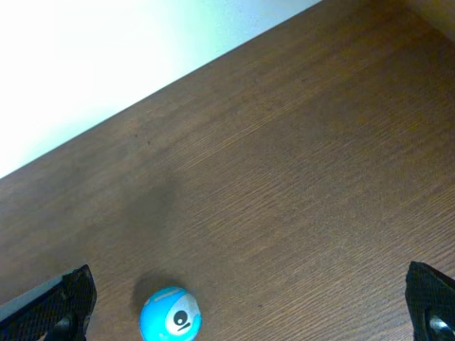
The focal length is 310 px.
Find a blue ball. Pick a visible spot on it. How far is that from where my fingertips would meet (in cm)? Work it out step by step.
Where the fingertips would meet: at (241, 282), depth ≈ 9.5 cm
Blue ball: at (170, 320), depth ≈ 28.0 cm
Ahead = object depth − fingertip depth = 28.0 − 9.5 = 18.5 cm
Right of the fingertips ≈ -6.5 cm
Down from the fingertips ≈ 10.4 cm
Total distance = √(ahead² + right² + down²) = √(18.5² + (-6.5)² + 10.4²) = 22.2 cm
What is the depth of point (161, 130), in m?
0.440
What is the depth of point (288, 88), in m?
0.432
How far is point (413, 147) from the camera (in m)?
0.366
